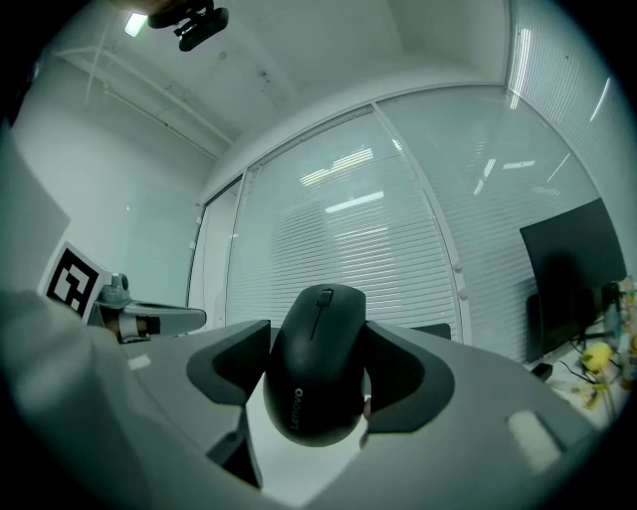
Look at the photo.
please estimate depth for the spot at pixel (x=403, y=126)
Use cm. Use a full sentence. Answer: The camera is separated from the spot at pixel (x=403, y=126) by 62.6 centimeters.
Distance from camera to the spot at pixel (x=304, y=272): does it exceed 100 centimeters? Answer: Nope.
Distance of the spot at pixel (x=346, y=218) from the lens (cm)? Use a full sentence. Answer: The spot at pixel (x=346, y=218) has a depth from the camera of 64.1 centimeters.
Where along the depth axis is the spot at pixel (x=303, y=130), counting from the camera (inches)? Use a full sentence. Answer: The range from the camera to the spot at pixel (x=303, y=130) is 39.0 inches.
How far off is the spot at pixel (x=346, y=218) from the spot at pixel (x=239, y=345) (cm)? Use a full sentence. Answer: Going straight from the spot at pixel (x=239, y=345) to the spot at pixel (x=346, y=218) covers 62.5 centimeters.
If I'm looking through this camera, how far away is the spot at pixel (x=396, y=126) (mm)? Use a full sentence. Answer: The range from the camera to the spot at pixel (x=396, y=126) is 646 millimeters.
